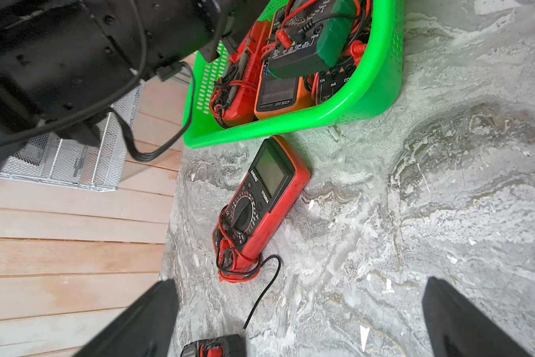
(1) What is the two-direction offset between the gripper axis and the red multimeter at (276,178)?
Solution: Left: 35 millimeters; down: 100 millimeters.
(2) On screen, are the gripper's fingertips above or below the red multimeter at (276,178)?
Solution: Below.
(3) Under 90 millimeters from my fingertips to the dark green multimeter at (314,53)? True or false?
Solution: False.
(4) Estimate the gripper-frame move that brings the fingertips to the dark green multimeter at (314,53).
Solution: Right: 8 millimeters; up: 52 millimeters; forward: 165 millimeters.
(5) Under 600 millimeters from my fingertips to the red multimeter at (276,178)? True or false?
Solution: True.
